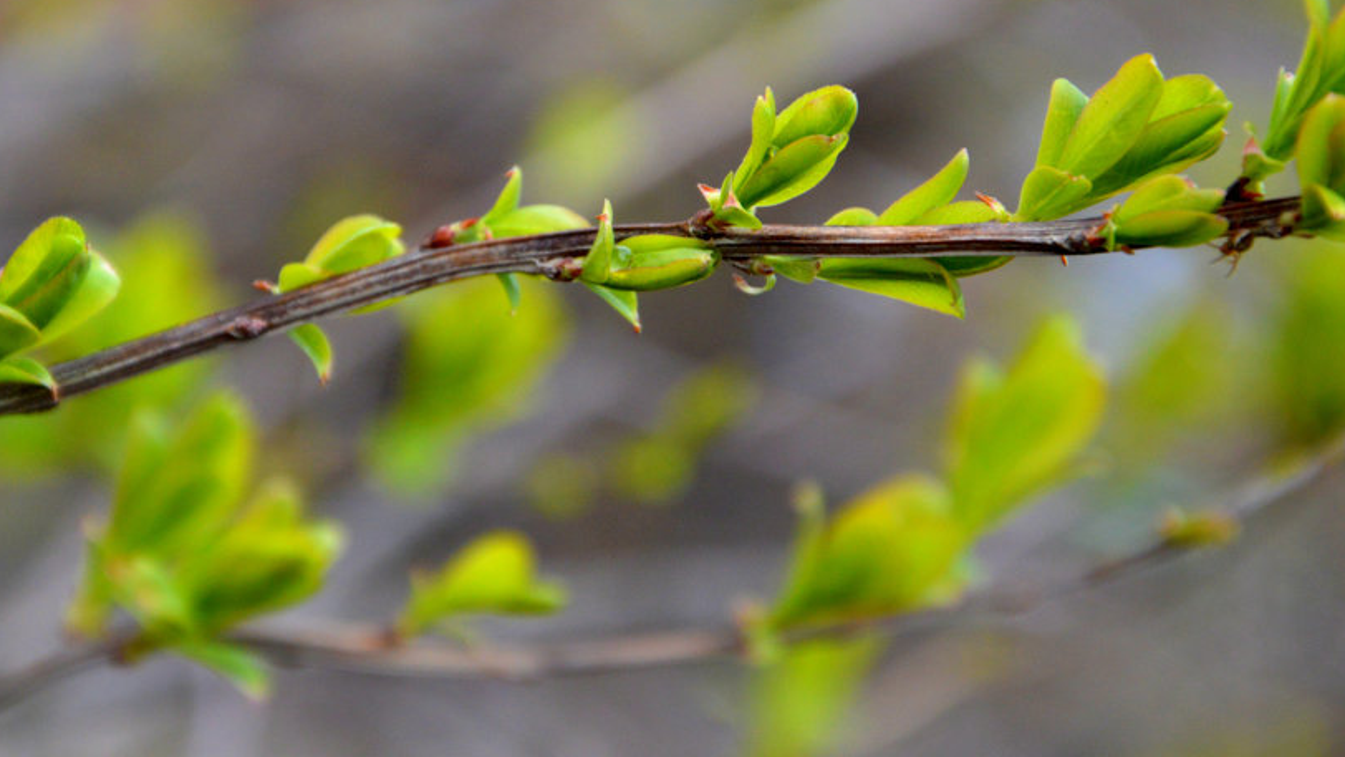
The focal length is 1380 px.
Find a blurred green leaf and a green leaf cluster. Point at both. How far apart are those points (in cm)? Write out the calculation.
Blurred green leaf: at (1022, 424), depth ≈ 11.5 cm
Green leaf cluster: at (948, 507), depth ≈ 11.7 cm
Gap across the image ≈ 0.9 cm
Depth gap = 11.7 − 11.5 = 0.2 cm
Total distance = √(gap across the image² + depth gap²) = √(0.9² + 0.2²) = 0.9 cm
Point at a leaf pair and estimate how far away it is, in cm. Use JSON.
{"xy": [201, 542], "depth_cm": 10.4}
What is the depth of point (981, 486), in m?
0.116
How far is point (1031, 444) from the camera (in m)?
0.116
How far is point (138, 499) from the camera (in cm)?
10.3
